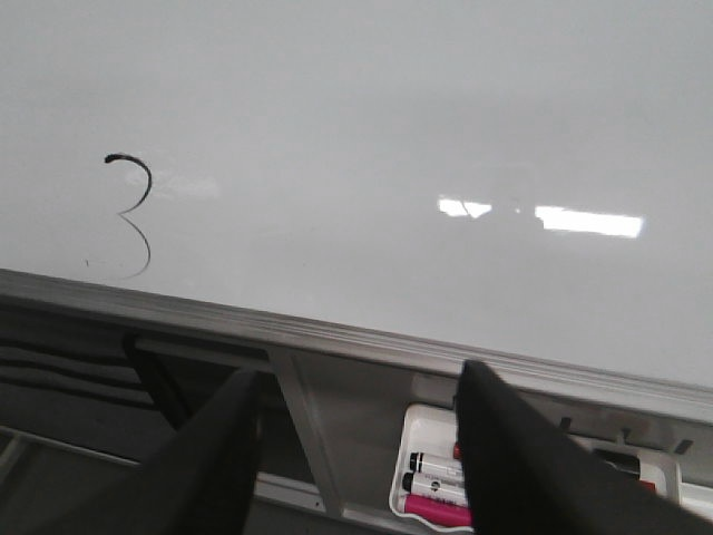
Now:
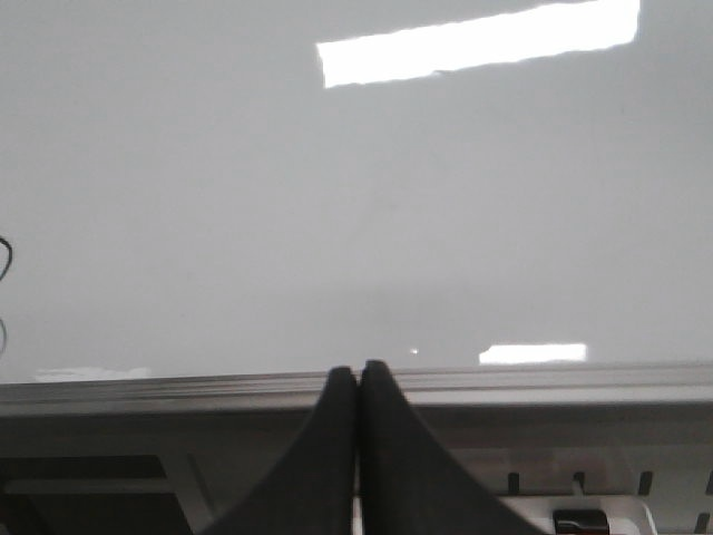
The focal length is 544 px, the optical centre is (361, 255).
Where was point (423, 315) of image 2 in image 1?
[524, 309]
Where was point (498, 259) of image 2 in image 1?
[608, 272]
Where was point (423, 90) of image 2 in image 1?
[573, 88]
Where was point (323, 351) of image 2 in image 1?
[426, 321]
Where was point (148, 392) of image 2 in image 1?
[272, 324]
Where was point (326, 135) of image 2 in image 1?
[461, 120]
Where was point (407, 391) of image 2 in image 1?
[496, 370]
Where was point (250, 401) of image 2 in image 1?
[357, 351]
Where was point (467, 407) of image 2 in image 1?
[547, 393]
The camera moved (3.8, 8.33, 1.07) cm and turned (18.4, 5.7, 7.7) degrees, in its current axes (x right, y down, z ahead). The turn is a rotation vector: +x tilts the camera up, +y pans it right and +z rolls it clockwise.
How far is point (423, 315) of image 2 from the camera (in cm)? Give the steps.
Match in image 1: (524, 309)
Lens distortion: small
With the camera's turn undone = (524, 309) rotated by (-18.4, -5.7, -7.7) degrees = (495, 472)
Shift in y = 472 - 315 = 157 px
Pixels from centre = 472 - 255 = 217 px
Depth = (focal length * move down - pixels from centre * move ahead) / shift = (544 * 8.33 - 217 * 1.07) / 157 = (4531.52 - 232.19) / 157 = 4299.33 / 157 = 27.4 cm
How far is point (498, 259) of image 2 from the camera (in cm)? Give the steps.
Match in image 1: (608, 272)
Lens distortion: small
With the camera's turn undone = (608, 272) rotated by (-18.4, -5.7, -7.7) degrees = (568, 419)
Shift in y = 419 - 259 = 160 px
Pixels from centre = 419 - 255 = 164 px
Depth = (focal length * move down - pixels from centre * move ahead) / shift = (544 * 8.33 - 164 * 1.07) / 160 = (4531.52 - 175.48) / 160 = 4356.04 / 160 = 27.2 cm
